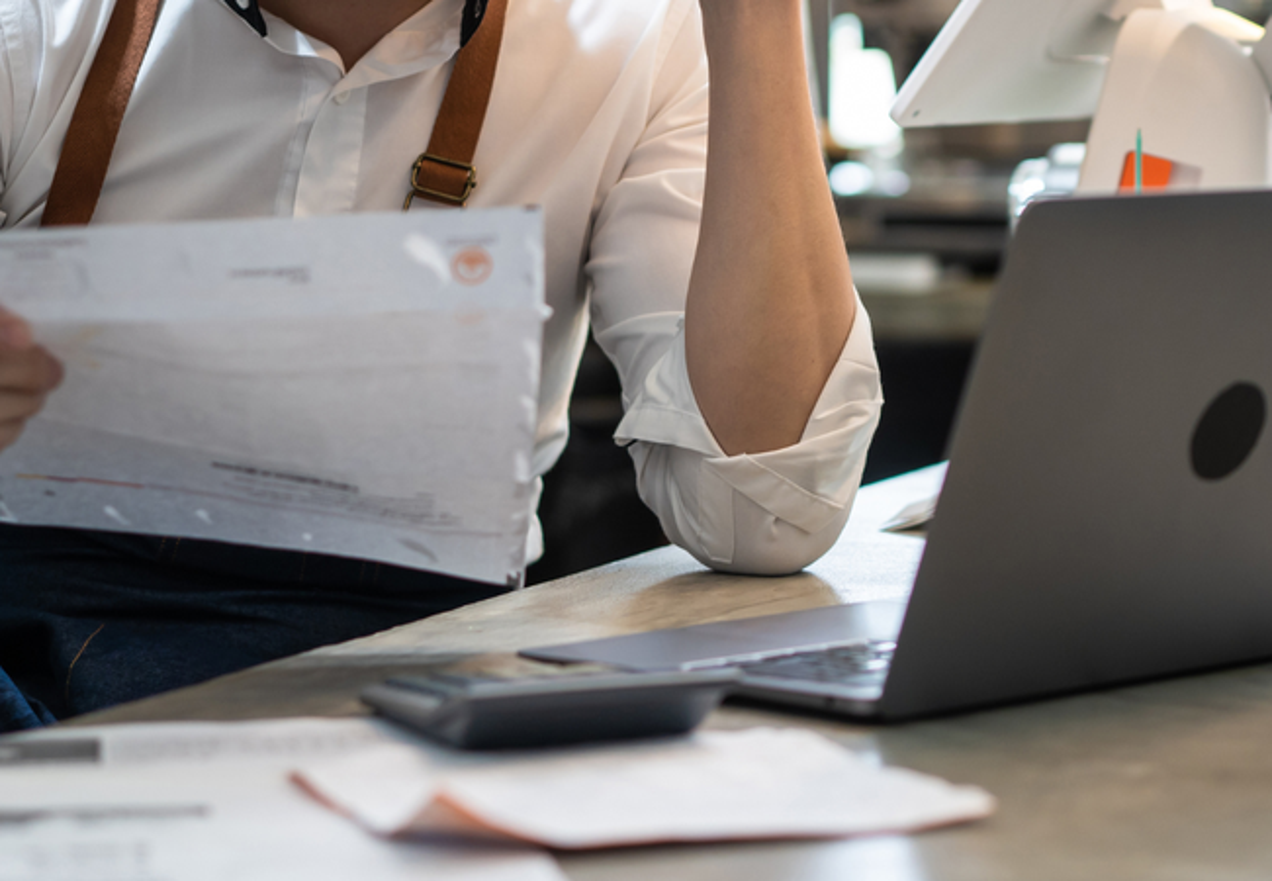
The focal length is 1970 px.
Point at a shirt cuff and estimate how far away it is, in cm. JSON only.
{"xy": [766, 474], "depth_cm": 114.4}
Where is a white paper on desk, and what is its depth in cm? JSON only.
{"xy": [644, 793], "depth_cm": 71.2}
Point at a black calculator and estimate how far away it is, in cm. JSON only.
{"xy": [550, 707], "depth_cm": 73.6}
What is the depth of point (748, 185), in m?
1.151
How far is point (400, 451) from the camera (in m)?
0.836
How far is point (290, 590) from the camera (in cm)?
120.7
